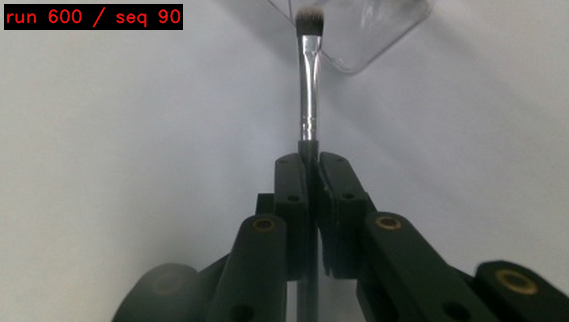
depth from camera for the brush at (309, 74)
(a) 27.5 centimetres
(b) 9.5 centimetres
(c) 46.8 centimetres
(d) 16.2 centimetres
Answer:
(b)
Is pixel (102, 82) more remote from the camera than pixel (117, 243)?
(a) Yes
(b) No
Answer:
(a)
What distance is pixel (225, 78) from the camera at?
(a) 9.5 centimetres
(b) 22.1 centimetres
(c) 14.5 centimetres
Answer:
(c)
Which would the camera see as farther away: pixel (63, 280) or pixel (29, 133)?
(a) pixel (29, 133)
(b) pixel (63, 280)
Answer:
(a)
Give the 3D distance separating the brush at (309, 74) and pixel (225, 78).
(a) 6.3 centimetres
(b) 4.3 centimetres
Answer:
(a)
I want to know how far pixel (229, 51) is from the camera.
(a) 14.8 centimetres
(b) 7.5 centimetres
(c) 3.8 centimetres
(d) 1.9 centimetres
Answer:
(a)
